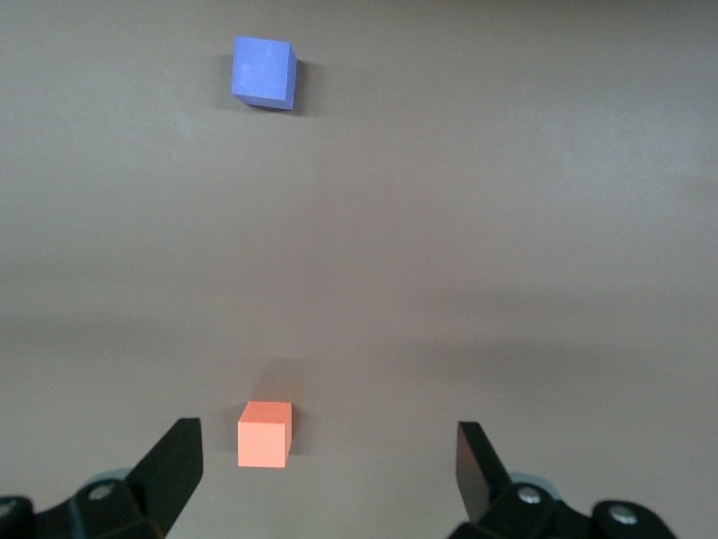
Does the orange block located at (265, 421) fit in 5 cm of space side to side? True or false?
False.
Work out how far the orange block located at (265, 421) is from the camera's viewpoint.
56.3 cm.
